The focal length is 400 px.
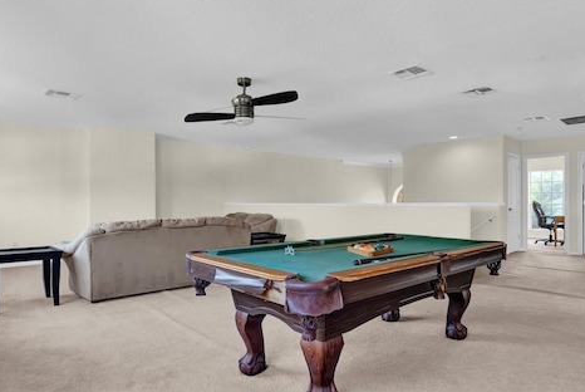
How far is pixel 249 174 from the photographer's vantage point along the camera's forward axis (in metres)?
9.49

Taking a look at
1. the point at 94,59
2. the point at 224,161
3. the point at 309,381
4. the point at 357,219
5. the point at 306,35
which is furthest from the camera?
the point at 224,161

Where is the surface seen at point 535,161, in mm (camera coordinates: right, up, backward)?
(6684, 948, -10652)

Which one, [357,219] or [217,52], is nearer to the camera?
[217,52]

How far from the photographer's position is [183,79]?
4.36 metres

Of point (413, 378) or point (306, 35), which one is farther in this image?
point (306, 35)

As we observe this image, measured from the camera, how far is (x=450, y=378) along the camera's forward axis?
2.26m

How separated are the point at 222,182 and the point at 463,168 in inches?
202

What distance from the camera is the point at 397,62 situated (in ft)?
12.2

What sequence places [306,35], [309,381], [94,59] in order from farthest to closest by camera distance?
1. [94,59]
2. [306,35]
3. [309,381]

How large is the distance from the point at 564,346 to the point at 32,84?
5637 millimetres

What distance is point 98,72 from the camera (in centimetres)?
414

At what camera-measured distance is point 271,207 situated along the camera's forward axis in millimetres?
7672

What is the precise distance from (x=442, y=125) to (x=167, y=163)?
527 cm

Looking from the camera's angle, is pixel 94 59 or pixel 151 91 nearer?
pixel 94 59

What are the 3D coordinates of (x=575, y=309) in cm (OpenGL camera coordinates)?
(267, -107, -362)

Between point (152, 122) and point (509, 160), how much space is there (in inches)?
259

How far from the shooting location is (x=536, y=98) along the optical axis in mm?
4786

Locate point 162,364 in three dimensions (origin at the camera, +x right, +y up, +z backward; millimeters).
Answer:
(-816, -1069, -2584)

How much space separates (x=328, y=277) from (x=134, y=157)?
6.32 m

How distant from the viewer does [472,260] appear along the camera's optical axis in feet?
8.54

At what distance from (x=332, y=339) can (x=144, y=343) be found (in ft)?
5.53

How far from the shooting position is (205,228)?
15.8 ft
